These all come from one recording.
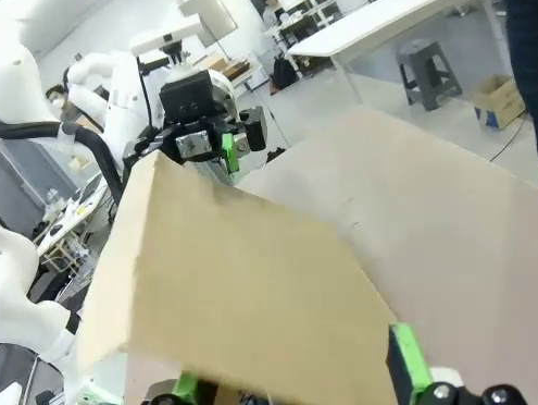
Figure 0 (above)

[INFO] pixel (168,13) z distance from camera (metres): 5.00
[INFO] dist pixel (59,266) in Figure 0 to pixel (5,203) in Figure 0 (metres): 1.72
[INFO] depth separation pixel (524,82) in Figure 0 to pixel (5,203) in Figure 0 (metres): 3.41
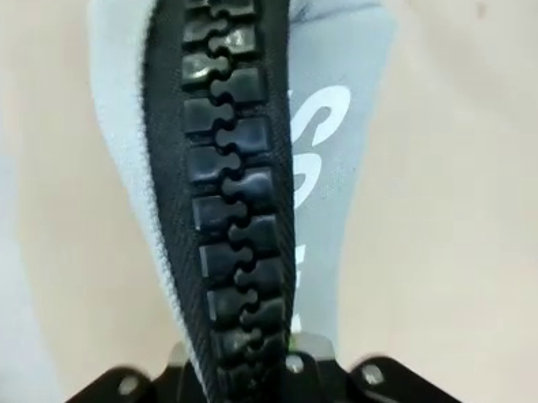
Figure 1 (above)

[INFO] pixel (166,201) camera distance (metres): 0.08
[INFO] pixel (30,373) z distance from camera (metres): 1.38
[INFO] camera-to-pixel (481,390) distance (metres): 0.40
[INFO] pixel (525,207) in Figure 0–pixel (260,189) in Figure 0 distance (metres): 0.49
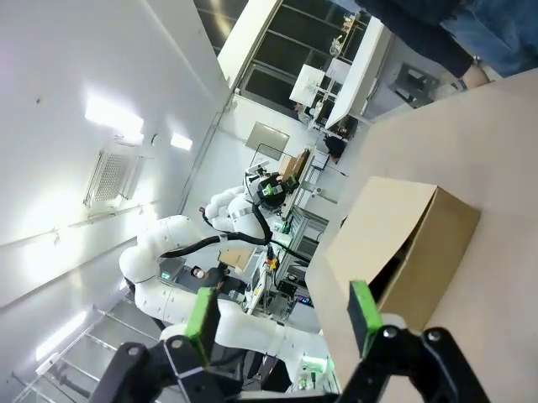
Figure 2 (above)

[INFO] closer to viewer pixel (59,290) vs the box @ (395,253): box @ (395,253)
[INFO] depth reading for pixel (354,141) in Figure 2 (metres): 4.39
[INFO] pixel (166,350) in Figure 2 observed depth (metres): 0.10
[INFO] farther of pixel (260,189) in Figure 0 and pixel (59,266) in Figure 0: pixel (59,266) in Figure 0
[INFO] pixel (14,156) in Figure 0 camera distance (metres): 4.28
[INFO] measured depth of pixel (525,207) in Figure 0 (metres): 0.36
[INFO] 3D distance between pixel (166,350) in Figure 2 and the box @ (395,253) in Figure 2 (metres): 0.33
